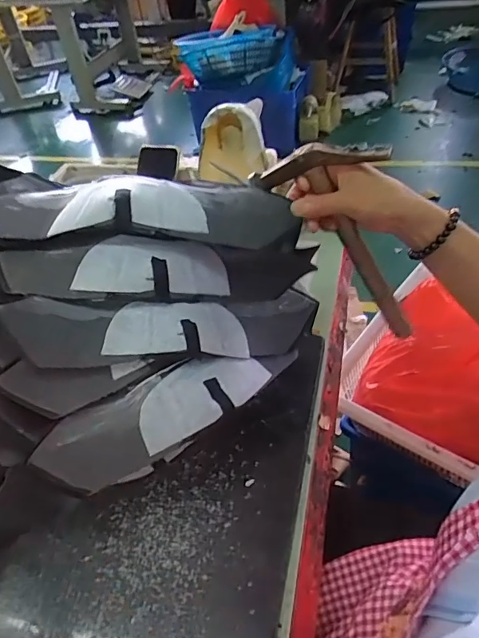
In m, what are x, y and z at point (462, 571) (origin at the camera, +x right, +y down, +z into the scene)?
(0.134, 0.151, 0.280)

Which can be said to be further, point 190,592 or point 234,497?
point 234,497

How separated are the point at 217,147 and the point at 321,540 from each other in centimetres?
53.7

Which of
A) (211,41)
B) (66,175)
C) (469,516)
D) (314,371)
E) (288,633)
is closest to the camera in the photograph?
(469,516)

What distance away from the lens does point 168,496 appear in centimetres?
47.2

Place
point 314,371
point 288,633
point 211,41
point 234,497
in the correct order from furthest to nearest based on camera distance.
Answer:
point 211,41 → point 314,371 → point 234,497 → point 288,633

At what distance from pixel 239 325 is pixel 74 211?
198 millimetres

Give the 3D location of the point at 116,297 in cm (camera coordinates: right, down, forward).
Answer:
(-11.3, -2.0, 43.2)

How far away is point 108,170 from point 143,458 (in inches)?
23.78

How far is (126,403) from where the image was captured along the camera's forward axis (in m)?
0.430

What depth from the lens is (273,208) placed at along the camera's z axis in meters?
0.471

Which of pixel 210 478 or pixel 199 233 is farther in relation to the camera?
pixel 210 478

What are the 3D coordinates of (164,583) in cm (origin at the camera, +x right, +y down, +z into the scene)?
(-6.7, 23.5, 41.5)

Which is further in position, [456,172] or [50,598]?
[456,172]

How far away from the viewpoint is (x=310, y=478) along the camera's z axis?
0.500m

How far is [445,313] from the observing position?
642 mm

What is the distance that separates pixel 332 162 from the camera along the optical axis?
1.462ft

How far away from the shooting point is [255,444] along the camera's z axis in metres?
0.503

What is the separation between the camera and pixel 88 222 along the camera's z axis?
1.398 feet

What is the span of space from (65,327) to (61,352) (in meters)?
0.027

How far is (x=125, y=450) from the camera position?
16.53 inches

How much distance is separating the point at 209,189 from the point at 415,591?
42.5cm
